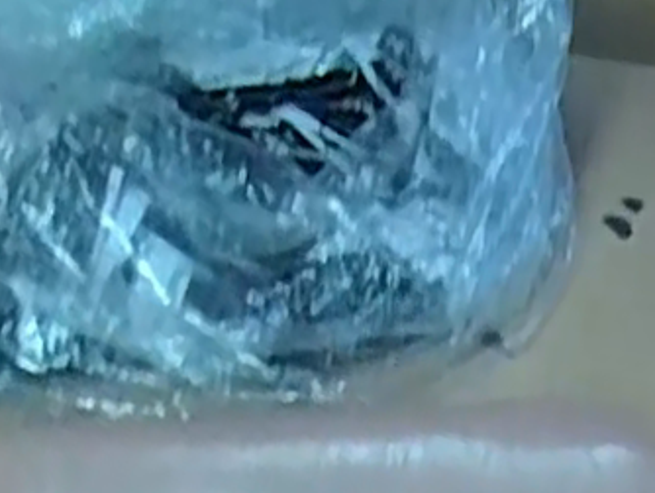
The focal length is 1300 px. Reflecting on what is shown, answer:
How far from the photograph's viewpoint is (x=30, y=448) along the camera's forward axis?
0.430 metres

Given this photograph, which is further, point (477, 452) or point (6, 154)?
point (6, 154)

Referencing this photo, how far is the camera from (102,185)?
1.669 feet

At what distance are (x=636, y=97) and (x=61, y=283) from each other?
308 mm

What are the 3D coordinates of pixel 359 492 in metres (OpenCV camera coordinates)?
(0.010, 0.074, 0.397)

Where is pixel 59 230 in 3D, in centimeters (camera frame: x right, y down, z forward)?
(-10.2, -0.6, 50.8)

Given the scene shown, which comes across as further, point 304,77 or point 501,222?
point 304,77

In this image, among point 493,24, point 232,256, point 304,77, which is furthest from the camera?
point 304,77

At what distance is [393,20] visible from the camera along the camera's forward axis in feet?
1.909

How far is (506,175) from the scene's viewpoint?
1.725 feet

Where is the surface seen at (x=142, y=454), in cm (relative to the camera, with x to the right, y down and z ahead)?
(-5.8, 6.5, 41.9)

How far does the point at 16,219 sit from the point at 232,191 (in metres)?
0.096

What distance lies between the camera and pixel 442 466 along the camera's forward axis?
1.293 feet

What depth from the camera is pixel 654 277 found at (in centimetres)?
51.8

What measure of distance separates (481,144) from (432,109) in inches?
1.42

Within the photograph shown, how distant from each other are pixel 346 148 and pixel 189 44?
3.34 inches

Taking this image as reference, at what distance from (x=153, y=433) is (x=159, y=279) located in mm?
100

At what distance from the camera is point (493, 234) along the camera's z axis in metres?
0.531

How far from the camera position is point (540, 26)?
0.511 meters

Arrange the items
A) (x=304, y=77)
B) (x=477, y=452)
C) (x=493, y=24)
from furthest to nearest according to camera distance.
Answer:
1. (x=304, y=77)
2. (x=493, y=24)
3. (x=477, y=452)

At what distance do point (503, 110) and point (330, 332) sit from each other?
12.3 cm

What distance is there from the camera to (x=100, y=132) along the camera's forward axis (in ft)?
1.644
